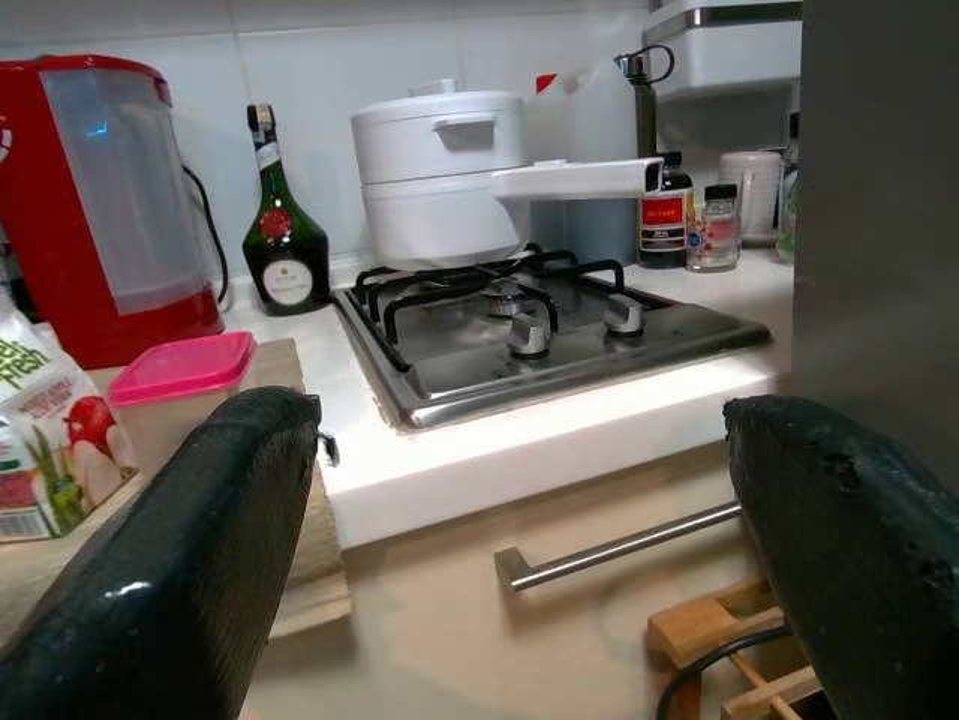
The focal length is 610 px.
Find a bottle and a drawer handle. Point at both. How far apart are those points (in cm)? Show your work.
Bottle: pixel (667, 210), depth ~ 71.8 cm
Drawer handle: pixel (514, 570), depth ~ 37.3 cm
Difference across the image ~ 36.2 cm
Depth difference = 71.8 - 37.3 = 34.5 cm
Total distance = sqrt(difference across the image**2 + depth difference**2) = sqrt(36.2**2 + 34.5**2) = 50.0 cm
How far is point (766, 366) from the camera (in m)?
0.41
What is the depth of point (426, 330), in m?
0.55
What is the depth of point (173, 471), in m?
0.07
